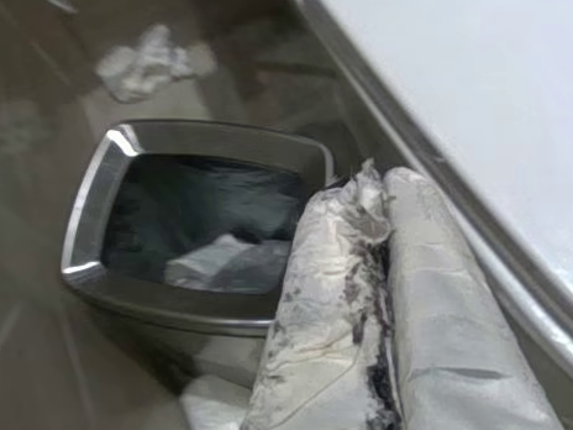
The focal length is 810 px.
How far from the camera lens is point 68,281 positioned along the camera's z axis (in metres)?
0.680

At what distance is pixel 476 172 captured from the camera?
43.3 cm

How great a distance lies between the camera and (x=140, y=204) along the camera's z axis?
29.22 inches

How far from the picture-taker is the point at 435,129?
439 millimetres

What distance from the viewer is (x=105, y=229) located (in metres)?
0.699

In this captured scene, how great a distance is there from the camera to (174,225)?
0.751 m

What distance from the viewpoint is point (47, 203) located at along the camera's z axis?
76.4cm

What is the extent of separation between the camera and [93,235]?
2.279 ft

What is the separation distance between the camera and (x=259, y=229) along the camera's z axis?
743 millimetres
